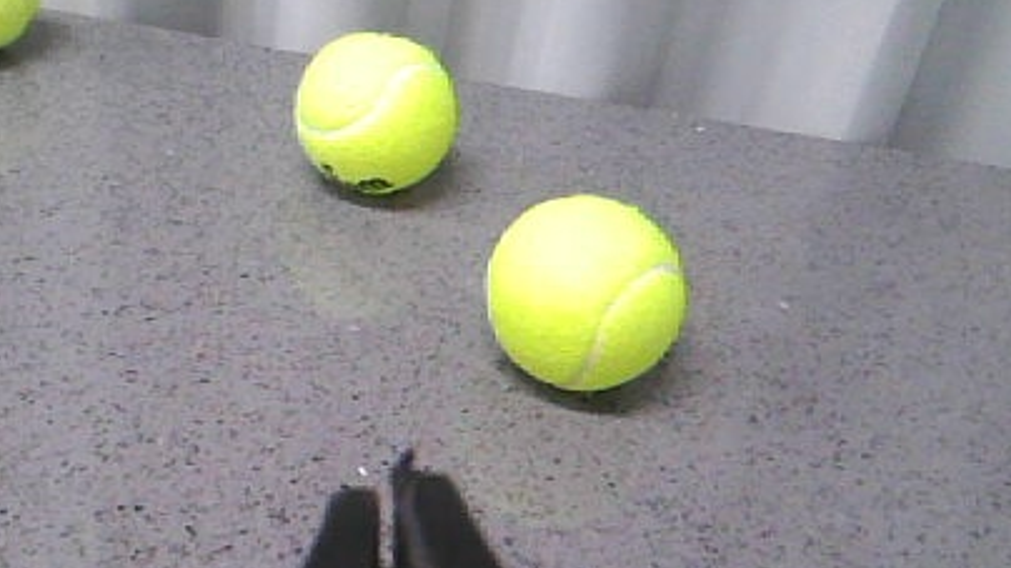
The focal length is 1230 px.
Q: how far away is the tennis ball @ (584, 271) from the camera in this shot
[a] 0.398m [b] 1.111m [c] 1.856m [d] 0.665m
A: a
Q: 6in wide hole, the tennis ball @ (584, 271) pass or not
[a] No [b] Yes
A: b
